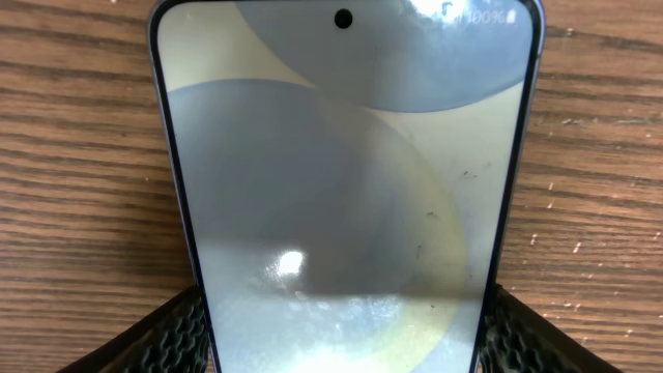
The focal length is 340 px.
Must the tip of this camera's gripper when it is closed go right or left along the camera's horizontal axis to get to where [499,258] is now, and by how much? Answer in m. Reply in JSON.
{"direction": "right", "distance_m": 0.047}

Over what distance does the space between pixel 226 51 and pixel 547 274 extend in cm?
10.1

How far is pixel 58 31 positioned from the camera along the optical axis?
0.233 ft

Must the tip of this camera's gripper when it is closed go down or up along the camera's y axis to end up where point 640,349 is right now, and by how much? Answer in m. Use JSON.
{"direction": "down", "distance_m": 0.018}

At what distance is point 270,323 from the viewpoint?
0.089 meters

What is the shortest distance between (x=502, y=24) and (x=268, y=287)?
0.254ft

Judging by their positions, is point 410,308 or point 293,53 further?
point 410,308

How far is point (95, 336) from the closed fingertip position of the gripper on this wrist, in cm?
7.4

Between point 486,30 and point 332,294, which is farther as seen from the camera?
point 332,294

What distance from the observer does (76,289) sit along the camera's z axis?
0.096m

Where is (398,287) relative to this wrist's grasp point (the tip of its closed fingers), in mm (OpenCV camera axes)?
(18, -8, -10)

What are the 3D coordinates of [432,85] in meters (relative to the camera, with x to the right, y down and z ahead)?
(0.020, -0.020, 0.067)

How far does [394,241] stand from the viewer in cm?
8.0

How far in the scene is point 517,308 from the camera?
82 mm

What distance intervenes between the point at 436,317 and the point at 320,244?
1.51 inches

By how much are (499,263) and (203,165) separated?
0.082 meters

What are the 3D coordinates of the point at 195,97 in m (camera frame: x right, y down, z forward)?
(-0.028, -0.018, 0.068)

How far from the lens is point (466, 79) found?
67 mm

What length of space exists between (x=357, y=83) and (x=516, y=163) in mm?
40

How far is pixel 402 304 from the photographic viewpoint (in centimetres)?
8.7

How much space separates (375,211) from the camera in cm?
7.7

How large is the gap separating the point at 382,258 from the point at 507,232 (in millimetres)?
36

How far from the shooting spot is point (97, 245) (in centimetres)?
9.1

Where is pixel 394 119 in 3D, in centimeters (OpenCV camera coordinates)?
(1.3, -1.4, 7.0)
